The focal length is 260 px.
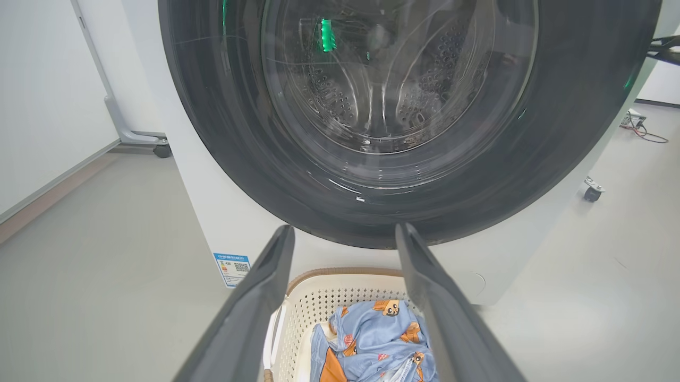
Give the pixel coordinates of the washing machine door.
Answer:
[222,133]

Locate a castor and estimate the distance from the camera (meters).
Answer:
(592, 191), 0.822 meters

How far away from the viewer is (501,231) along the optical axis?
370 millimetres

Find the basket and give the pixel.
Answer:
(340, 296)

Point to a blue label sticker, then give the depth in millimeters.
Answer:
[233, 268], 438 millimeters

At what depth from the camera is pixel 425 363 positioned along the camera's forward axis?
1.166 ft

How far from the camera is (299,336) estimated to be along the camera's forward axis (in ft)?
1.225

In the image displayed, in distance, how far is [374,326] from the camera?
379 millimetres

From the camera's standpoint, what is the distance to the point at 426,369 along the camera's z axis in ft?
1.154
